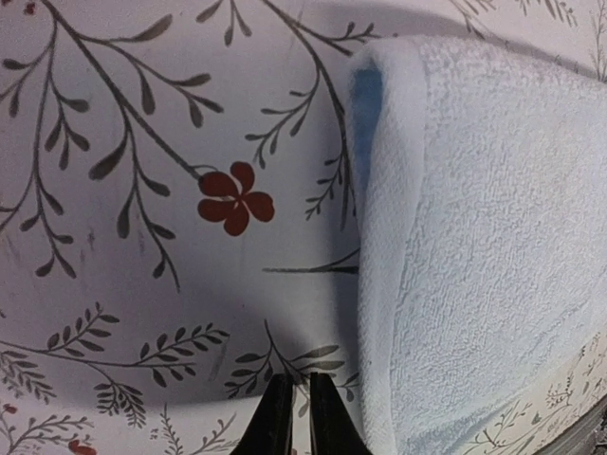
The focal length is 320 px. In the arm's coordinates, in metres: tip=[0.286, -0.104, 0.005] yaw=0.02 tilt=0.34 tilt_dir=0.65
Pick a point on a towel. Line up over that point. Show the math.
Towel: at (477, 139)
Where the gripper would land: (297, 377)
Error right in the picture ~ 0.056 m
Error up in the picture ~ 0.077 m
Picture right, in the arm's axes = (cos(yaw), sin(yaw)) = (cos(0.02), sin(0.02)) = (1.000, 0.020)
Picture up, in the arm's axes = (-sin(yaw), cos(yaw)) = (-0.020, 1.000)
Move = error right * picture right + error up * picture up = 0.056 * (1.000, 0.020) + 0.077 * (-0.020, 1.000) = (0.054, 0.078) m
Target = tip + move = (0.286, -0.104) + (0.054, 0.078) = (0.340, -0.026) m
Distance to move = sqrt(0.054**2 + 0.078**2) = 0.095 m
Already lined up (within 0.02 m)? 0.095 >= 0.02, so no
